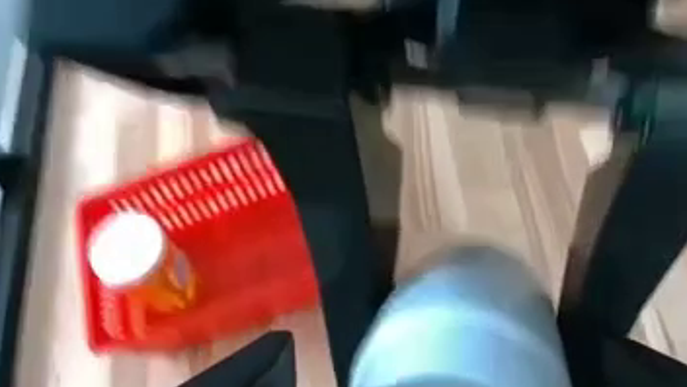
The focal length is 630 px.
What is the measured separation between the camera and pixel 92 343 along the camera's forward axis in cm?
36.6

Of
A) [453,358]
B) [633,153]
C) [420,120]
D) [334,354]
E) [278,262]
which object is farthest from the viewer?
[420,120]

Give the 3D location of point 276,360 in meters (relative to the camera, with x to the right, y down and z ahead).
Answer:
(-0.010, 0.024, 0.092)

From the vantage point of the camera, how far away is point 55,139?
21.39 inches

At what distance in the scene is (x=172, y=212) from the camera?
44.6 cm

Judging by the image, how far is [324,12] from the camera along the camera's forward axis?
0.124m

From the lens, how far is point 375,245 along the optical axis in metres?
0.130

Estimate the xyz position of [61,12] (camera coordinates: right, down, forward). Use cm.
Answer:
(-5.1, -3.3, 12.5)

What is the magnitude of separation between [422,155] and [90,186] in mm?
257

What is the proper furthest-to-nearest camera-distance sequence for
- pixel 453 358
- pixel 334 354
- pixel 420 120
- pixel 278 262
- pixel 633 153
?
pixel 420 120, pixel 278 262, pixel 334 354, pixel 633 153, pixel 453 358

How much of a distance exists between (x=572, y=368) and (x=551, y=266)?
27.9 centimetres

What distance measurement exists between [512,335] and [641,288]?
0.160 feet

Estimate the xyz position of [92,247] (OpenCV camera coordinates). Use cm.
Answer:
(-15.7, 3.5, 41.2)

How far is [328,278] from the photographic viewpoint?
0.129 m

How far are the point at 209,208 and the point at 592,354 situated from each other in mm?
363

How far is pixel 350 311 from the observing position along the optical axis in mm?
129

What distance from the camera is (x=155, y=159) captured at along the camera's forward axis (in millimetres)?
508

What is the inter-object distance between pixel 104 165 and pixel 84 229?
0.363ft

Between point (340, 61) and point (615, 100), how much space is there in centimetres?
5.4

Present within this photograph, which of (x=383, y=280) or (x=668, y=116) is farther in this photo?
(x=383, y=280)

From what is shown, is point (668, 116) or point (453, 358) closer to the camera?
point (453, 358)

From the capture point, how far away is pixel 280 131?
121mm

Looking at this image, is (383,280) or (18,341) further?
(18,341)
